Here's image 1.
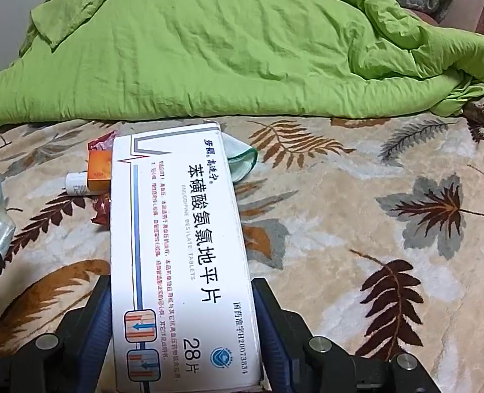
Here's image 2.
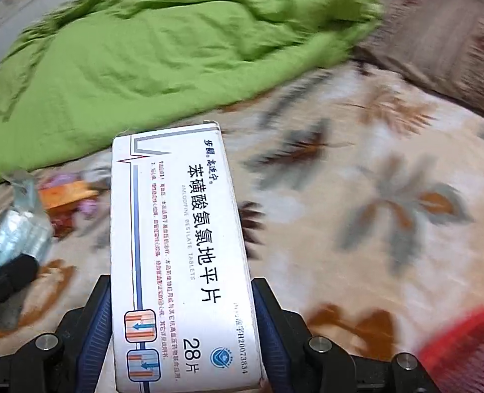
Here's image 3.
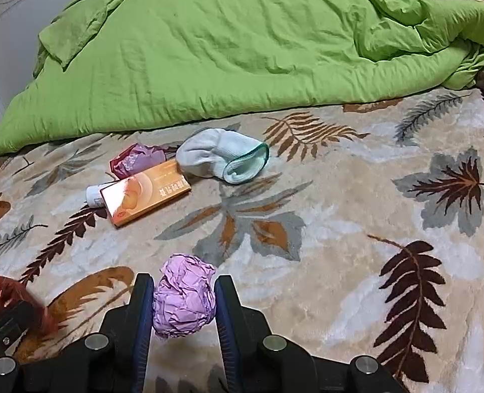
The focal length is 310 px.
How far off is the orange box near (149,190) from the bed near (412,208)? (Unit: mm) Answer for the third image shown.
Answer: 289 millimetres or so.
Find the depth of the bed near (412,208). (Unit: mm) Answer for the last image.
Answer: It's roughly 276 millimetres from the lens.
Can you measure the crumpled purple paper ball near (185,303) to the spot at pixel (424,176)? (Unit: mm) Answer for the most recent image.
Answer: Straight line: 315 millimetres.
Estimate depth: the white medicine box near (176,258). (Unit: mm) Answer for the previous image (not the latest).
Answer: Looks like 107 millimetres.
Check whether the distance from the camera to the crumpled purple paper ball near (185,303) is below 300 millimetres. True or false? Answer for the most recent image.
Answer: true
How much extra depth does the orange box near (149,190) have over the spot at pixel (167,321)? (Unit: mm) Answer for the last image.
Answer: That's about 233 millimetres.
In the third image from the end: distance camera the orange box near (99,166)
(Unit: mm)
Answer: Depth: 324 millimetres.
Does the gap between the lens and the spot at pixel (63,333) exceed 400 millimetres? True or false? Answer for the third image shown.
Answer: false
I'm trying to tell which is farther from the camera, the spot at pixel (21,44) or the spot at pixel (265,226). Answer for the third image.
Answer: The spot at pixel (21,44) is the farther one.
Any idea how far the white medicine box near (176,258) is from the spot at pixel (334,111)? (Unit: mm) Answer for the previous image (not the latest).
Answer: The distance is about 437 millimetres.
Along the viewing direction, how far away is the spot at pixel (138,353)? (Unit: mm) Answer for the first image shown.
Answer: Depth: 88 millimetres.
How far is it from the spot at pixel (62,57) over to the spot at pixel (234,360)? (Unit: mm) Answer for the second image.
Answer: Somewhere around 848 millimetres.
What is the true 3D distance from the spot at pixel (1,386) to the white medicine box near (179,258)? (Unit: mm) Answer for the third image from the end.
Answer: The distance is about 73 millimetres.
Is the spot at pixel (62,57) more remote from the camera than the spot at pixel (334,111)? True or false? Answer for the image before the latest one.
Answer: true
